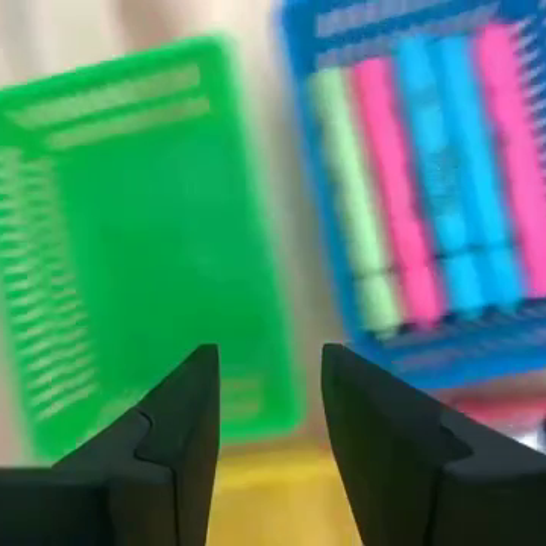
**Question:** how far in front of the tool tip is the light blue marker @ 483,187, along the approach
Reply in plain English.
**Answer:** The approach depth from the fingertips to the light blue marker @ 483,187 is about 4.5 in.

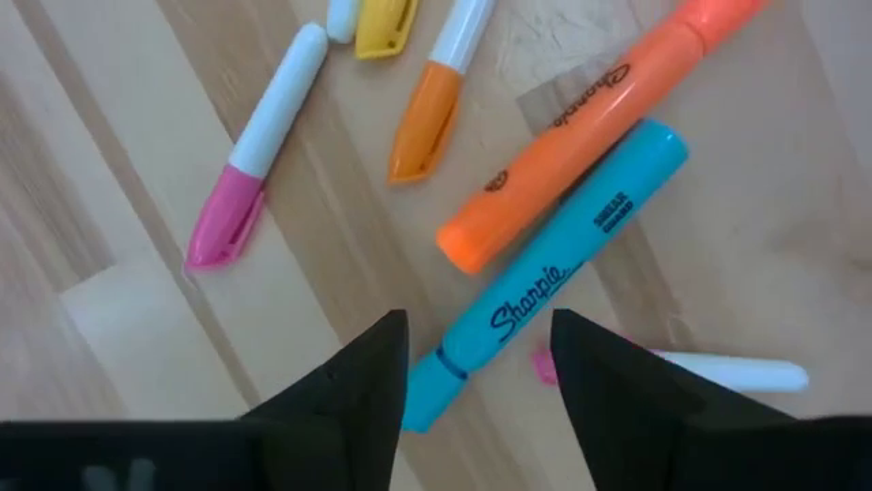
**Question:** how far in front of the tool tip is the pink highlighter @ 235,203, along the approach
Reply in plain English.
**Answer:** The approach depth from the fingertips to the pink highlighter @ 235,203 is about 1.6 in.

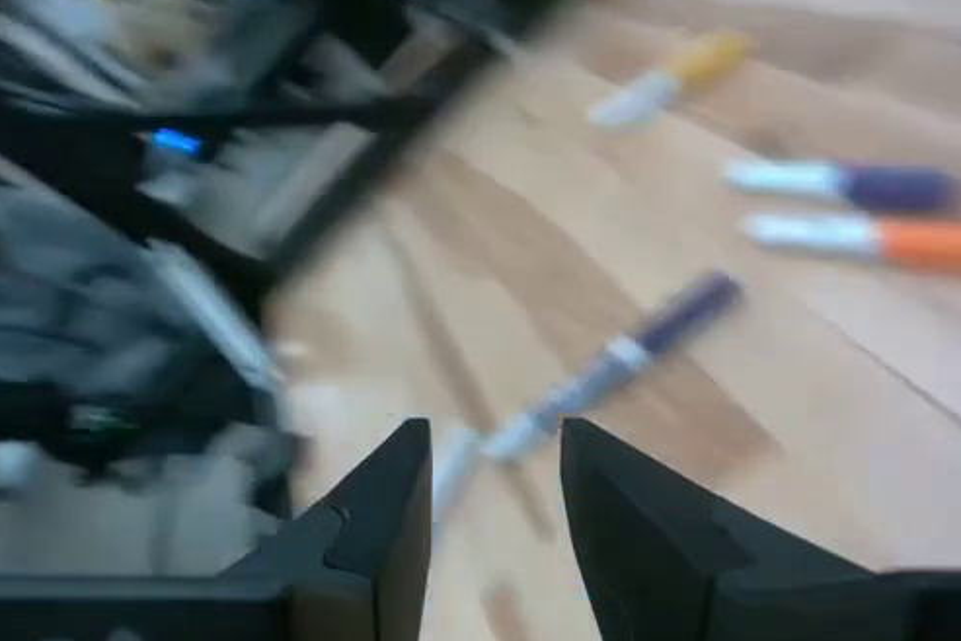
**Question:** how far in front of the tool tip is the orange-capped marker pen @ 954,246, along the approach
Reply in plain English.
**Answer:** The approach depth from the fingertips to the orange-capped marker pen @ 954,246 is about 4.4 in.

